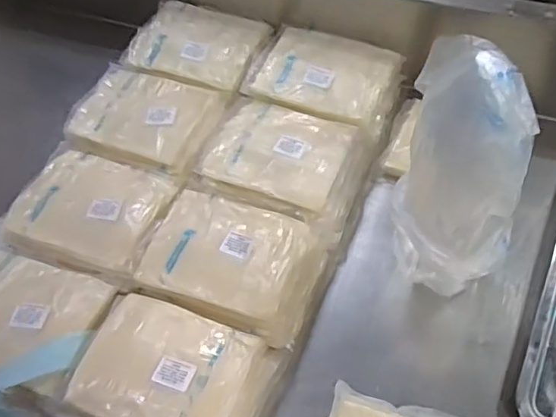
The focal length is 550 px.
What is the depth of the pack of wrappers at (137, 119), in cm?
75.3
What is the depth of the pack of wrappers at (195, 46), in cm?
81.3
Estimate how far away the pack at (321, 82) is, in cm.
78.8
